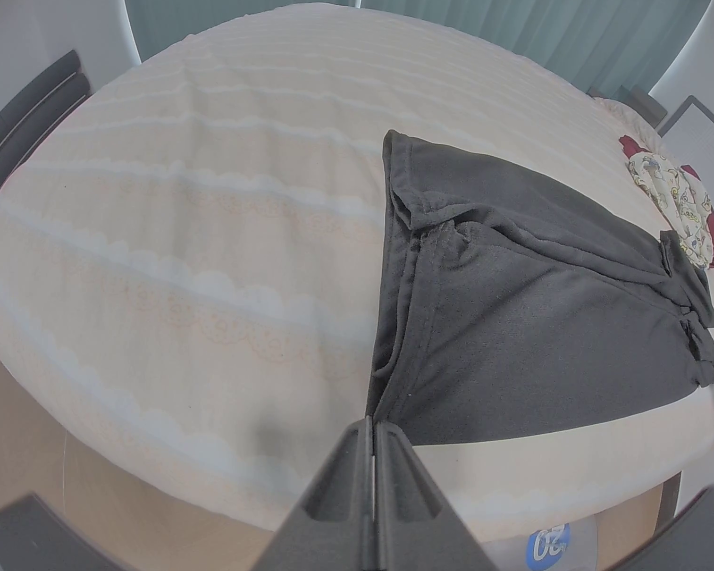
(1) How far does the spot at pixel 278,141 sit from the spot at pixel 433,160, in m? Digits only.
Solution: 0.126
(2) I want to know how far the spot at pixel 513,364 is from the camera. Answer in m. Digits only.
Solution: 0.111
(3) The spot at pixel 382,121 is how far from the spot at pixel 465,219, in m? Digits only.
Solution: 0.146
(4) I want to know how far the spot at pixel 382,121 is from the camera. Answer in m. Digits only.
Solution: 0.215
